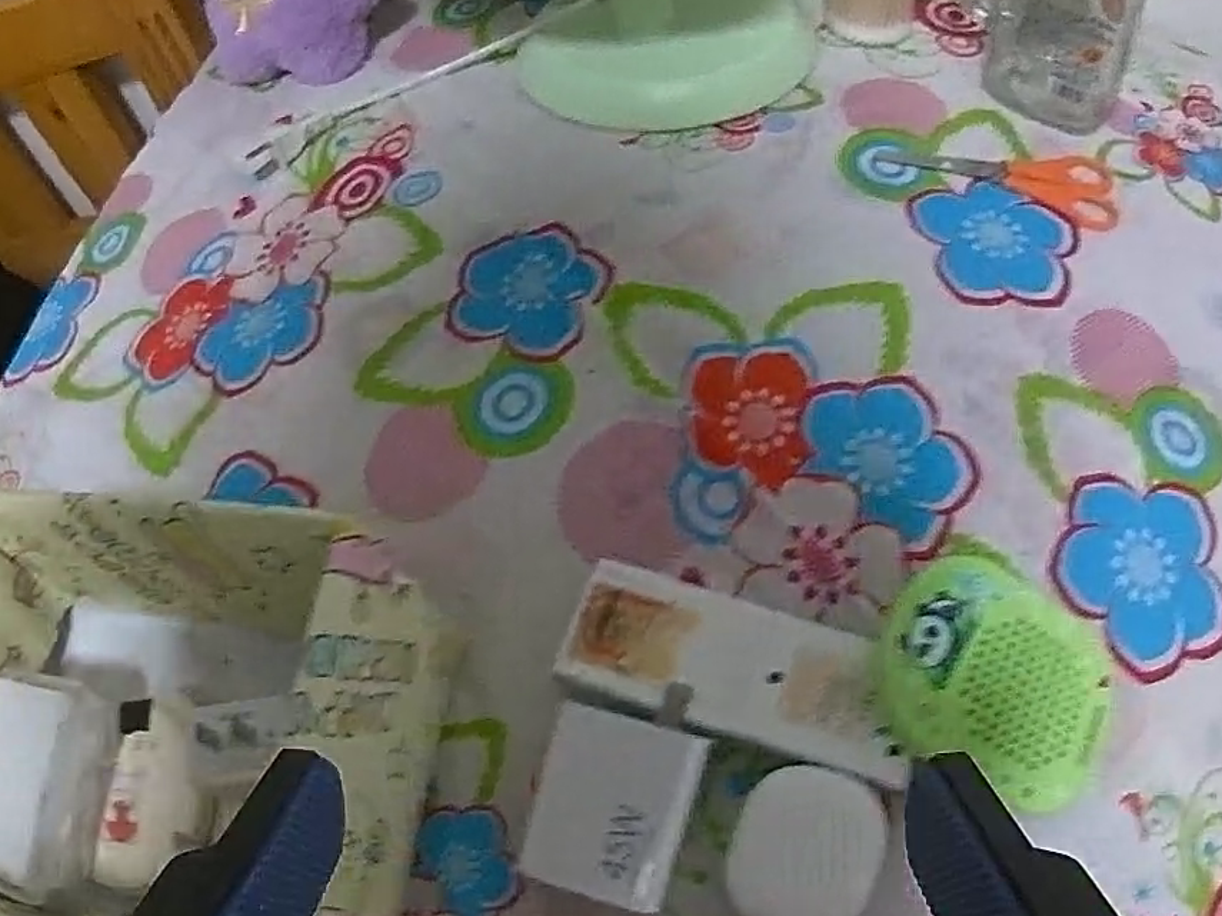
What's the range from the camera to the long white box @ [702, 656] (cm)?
28.4 cm
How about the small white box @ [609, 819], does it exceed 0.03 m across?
yes
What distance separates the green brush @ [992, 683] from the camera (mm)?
266 mm
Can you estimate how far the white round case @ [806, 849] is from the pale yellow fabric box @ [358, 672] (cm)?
14.4 cm
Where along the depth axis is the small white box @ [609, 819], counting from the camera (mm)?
254 mm
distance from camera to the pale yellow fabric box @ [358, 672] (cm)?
23.2 cm
